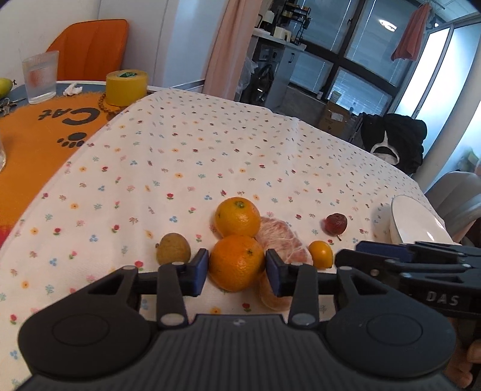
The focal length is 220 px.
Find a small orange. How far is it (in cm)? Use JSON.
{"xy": [236, 261], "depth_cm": 13.9}
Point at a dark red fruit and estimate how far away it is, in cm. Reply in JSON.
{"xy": [334, 223], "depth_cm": 23.0}
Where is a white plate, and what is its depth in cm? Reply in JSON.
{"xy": [413, 223], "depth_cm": 28.9}
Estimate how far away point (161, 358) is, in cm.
4.3
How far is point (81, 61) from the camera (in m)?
0.642
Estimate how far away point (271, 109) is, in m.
2.407
